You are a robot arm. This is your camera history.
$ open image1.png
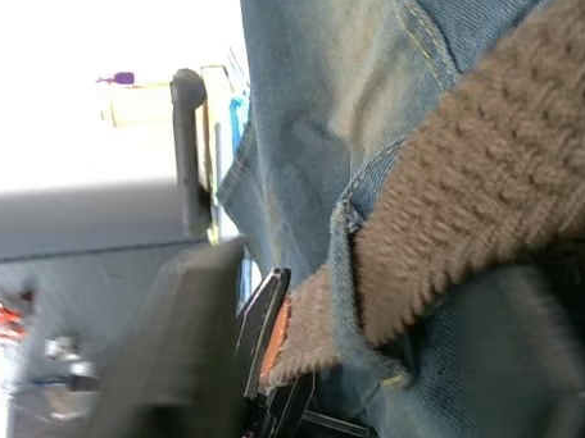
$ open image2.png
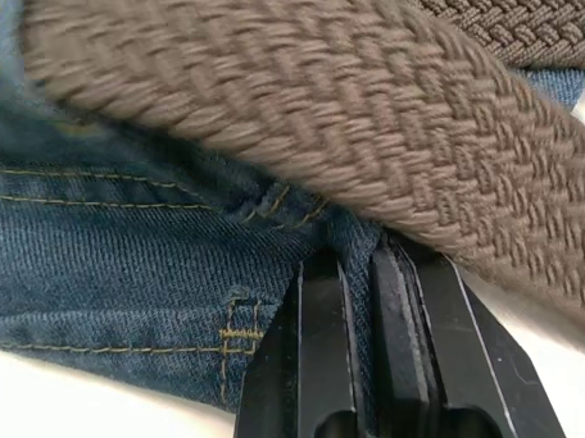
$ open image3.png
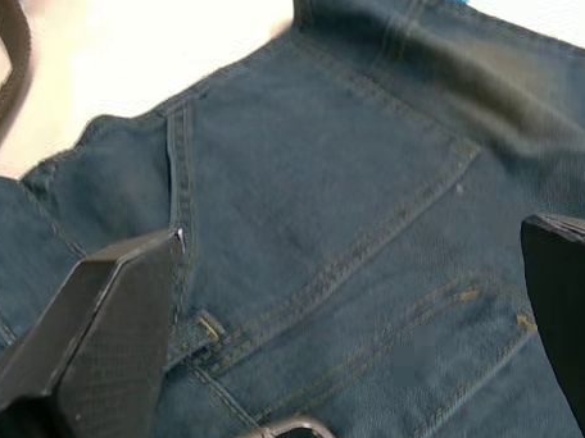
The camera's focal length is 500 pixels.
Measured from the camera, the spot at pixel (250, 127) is 28 cm away.
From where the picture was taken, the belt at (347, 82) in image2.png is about 6 cm away.
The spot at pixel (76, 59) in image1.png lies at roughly 80 cm from the camera.
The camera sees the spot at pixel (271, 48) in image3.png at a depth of 33 cm.
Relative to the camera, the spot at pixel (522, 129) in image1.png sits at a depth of 6 cm.
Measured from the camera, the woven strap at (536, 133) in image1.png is 6 cm away.
